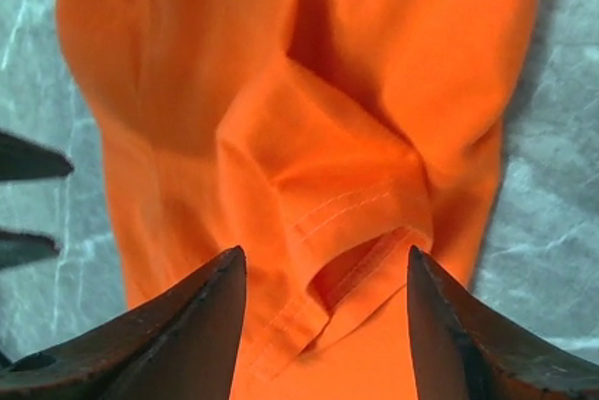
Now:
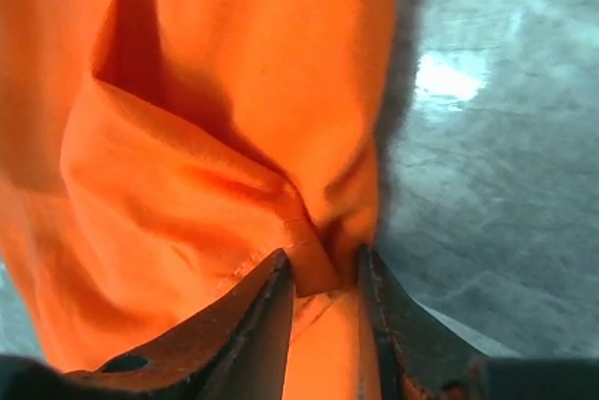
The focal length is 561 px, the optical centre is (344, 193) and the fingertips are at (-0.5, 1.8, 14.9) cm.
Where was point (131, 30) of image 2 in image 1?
[306, 22]
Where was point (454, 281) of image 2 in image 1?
[555, 232]
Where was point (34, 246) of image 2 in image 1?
[160, 210]
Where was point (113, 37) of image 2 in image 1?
[292, 27]
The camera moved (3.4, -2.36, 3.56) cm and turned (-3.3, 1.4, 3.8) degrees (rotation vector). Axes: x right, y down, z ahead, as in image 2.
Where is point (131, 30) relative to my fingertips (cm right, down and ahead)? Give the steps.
Same point in image 1: (306, 22)
Lens distortion: small
Without the rotation = (306, 22) rotated by (3.3, -1.4, -3.8) degrees = (279, -11)
Shift in x = 279 − 131 = 148 px
Pixels from centre = 279 − 344 = -65 px
Depth = (focal length × move right − pixels from centre × move ahead) ÷ shift = (561 × 3.4 − (-65) × 3.56) ÷ 148 = (1907.4 − (-231.4)) ÷ 148 = 2138.8 ÷ 148 = 14.5 cm
Right of the camera = (x − centre x) × depth ÷ focal length = (131 − 344) × 14.5 ÷ 561 = -5.5 cm
Down from the camera = (y − centre y) × depth ÷ focal length = (30 − 193) × 14.5 ÷ 561 = -4.2 cm
From the fingertips = (right, down, depth) − fingertips = (-5.5, -4.2, 14.5) − (-0.5, 1.8, 14.9) = (-5.0, -6.0, -0.4) cm
Between the fingers? no
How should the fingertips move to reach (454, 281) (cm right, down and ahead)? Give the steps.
Same point in image 1: (555, 232)
Lens distortion: small
Without the rotation = (555, 232) rotated by (3.3, -1.4, -3.8) degrees = (540, 186)
Shift in y = 186 − 281 = -95 px
Pixels from centre = 186 − 193 = -7 px
Depth = (focal length × move down − pixels from centre × move ahead) ÷ shift = (561 × (-2.36) − (-7) × 3.56) ÷ (-95) = (-1323.96 − (-24.92)) ÷ (-95) = -1299.04 ÷ (-95) = 13.7 cm
Right of the camera = (x − centre x) × depth ÷ focal length = (454 − 344) × 13.7 ÷ 561 = 2.7 cm
Down from the camera = (y − centre y) × depth ÷ focal length = (281 − 193) × 13.7 ÷ 561 = 2.1 cm
From the fingertips = (right, down, depth) − fingertips = (2.7, 2.1, 13.7) − (-0.5, 1.8, 14.9) = (3.2, 0.3, -1.2) cm
Between the fingers? maybe
